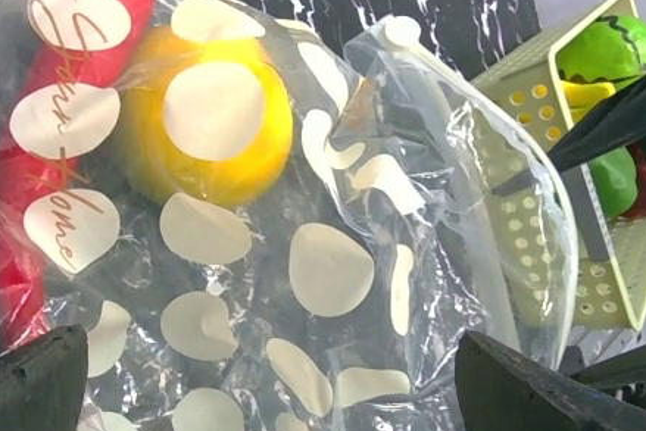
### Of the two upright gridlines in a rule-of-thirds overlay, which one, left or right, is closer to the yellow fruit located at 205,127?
left

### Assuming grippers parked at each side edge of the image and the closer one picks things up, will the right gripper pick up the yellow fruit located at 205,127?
no

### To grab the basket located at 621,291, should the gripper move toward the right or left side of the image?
right

